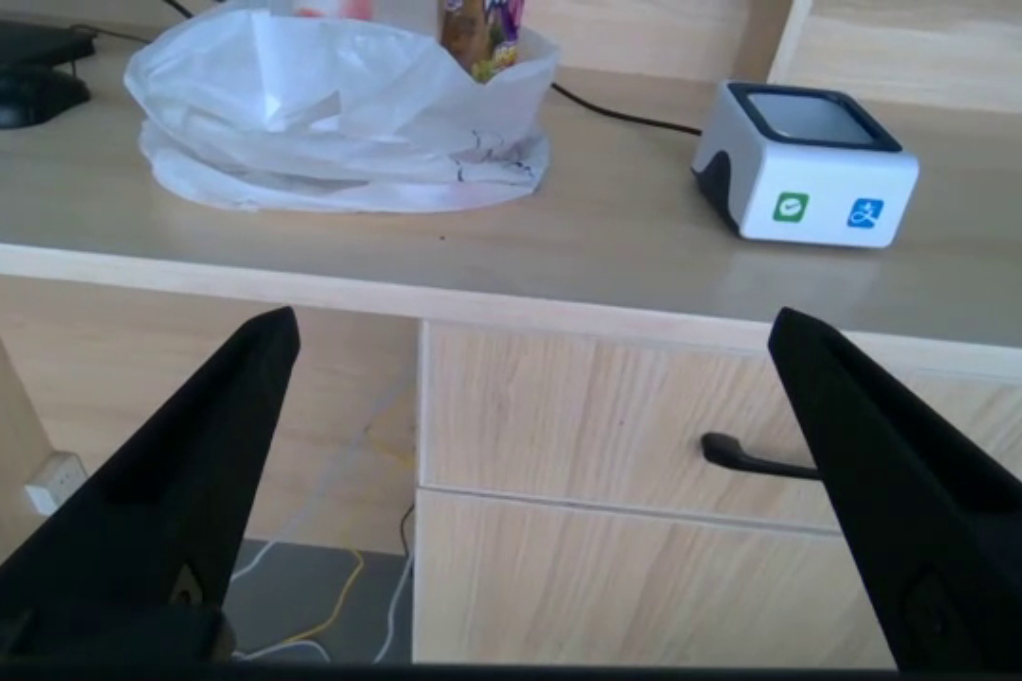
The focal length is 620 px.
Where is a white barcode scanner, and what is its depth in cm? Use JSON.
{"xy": [805, 161], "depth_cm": 34.6}
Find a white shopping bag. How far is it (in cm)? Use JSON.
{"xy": [334, 104], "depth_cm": 27.0}
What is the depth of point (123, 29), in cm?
66.0
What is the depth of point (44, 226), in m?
0.319
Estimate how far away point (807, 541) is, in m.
0.406
